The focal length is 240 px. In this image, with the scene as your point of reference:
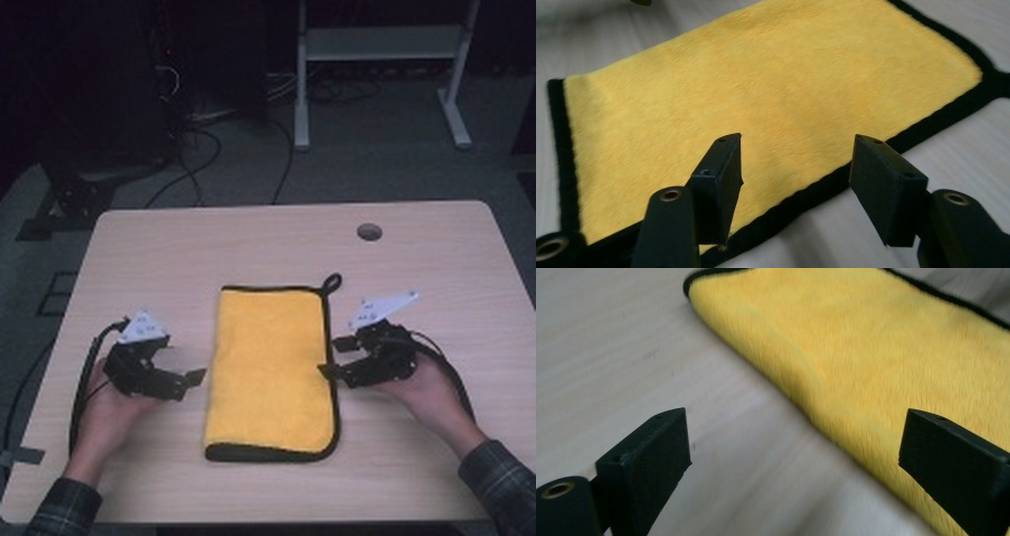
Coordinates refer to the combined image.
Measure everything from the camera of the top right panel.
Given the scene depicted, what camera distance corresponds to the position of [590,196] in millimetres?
158

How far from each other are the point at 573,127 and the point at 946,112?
0.277m

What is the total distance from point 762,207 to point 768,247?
22 millimetres

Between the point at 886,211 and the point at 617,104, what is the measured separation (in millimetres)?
210

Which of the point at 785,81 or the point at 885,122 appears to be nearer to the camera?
the point at 885,122

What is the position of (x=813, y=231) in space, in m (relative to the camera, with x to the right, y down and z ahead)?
(0.023, 0.055, 0.135)

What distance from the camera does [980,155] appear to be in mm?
148

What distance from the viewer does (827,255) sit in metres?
0.128

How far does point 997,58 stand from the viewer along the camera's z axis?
186 millimetres

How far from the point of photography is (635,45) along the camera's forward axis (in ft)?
0.796

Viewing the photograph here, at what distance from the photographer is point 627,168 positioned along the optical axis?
0.542 feet

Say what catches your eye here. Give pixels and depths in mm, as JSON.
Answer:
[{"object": "towel", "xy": [760, 84], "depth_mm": 191}]

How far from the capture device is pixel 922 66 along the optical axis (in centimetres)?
18.9

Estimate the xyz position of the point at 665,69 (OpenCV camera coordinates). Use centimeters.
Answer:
(-9.6, -5.7, 21.6)

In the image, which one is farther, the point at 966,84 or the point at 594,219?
the point at 966,84

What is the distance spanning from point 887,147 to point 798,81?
11.7 centimetres

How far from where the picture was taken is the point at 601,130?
7.28 inches

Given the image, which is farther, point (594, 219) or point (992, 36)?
point (992, 36)
